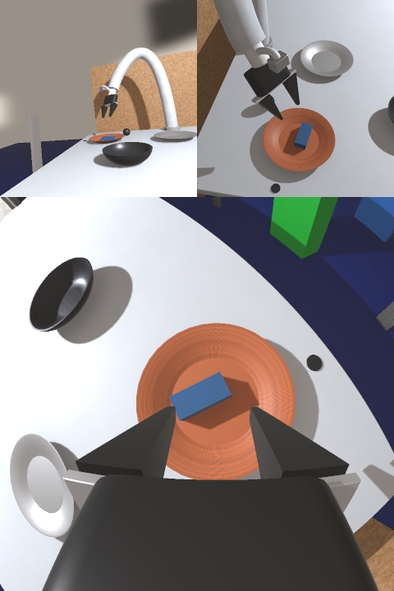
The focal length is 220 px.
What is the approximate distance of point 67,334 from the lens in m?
0.333

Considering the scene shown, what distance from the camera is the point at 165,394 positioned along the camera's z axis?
275 mm

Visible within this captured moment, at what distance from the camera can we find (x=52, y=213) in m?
0.472

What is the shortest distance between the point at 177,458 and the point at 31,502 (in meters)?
0.313

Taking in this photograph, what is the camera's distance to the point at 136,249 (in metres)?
0.340

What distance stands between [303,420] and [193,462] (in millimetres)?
143

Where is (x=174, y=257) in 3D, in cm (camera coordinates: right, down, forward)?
(-4.2, -22.8, 32.0)

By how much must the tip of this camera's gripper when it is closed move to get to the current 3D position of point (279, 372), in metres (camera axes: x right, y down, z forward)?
(0.086, -0.039, 0.098)

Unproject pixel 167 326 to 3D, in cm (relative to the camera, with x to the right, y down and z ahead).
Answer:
(-4.3, -9.5, 29.8)

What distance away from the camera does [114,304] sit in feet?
1.061

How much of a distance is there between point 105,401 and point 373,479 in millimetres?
394

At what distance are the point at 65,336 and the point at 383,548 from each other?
0.814m

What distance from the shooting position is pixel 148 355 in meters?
0.296

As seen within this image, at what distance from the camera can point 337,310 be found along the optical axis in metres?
1.081

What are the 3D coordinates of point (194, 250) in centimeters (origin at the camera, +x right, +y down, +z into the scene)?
(-0.9, -24.1, 31.6)

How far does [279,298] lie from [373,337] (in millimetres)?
1236

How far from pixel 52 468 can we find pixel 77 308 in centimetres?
26.0

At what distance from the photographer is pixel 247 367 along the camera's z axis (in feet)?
0.865

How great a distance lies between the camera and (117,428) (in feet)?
0.942
